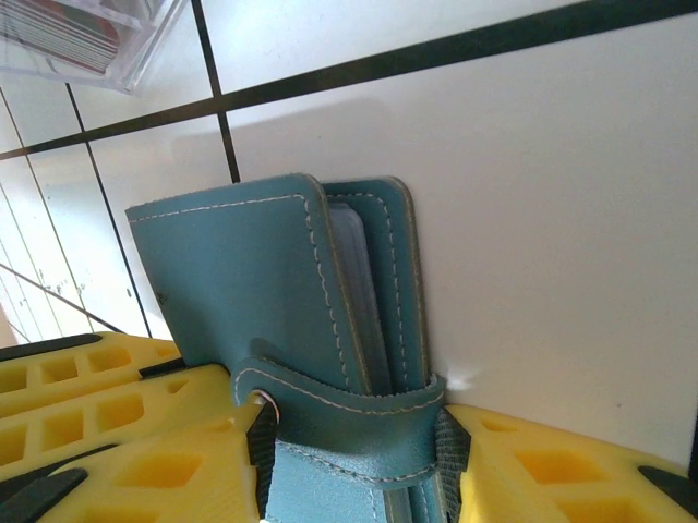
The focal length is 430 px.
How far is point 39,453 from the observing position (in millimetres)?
91

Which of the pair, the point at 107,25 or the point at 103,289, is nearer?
the point at 107,25

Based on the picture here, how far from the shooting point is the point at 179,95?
116 mm

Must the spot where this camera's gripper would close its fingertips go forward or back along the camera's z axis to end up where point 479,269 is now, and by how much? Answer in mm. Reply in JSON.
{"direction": "back", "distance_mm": 19}

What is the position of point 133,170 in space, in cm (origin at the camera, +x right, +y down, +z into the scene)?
(-7.6, -3.4, 15.1)

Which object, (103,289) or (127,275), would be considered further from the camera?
(103,289)

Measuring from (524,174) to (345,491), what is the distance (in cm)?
7.6

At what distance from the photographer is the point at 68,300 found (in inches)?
11.47

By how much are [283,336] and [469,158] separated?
5.2cm

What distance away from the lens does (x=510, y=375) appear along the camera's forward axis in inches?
3.02

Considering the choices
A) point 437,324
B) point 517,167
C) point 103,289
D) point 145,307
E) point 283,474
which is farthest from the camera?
point 103,289

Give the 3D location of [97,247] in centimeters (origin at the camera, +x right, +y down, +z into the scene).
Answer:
(-12.3, -0.9, 20.9)

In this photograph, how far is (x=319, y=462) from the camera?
0.311 feet

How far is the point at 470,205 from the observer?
0.071m

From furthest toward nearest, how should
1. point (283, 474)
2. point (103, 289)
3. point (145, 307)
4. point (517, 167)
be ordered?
point (103, 289)
point (145, 307)
point (283, 474)
point (517, 167)

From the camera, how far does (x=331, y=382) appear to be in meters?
0.087

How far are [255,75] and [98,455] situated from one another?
0.079 m

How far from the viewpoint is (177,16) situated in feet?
0.341

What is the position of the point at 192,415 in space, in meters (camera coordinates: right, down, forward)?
(-0.038, 0.037, 0.105)

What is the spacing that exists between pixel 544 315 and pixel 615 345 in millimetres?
11

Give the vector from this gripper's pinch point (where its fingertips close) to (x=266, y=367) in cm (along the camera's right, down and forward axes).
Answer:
(-2.0, -1.2, 0.3)

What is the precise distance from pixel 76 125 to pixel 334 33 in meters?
0.146

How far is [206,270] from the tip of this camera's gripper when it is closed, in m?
0.050

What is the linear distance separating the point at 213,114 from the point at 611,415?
4.19 inches

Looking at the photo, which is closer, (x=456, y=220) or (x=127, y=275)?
(x=456, y=220)

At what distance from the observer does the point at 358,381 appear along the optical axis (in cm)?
8.3

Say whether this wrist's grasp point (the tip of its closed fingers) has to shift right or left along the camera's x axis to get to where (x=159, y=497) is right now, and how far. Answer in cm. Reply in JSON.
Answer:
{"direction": "left", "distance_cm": 2.8}
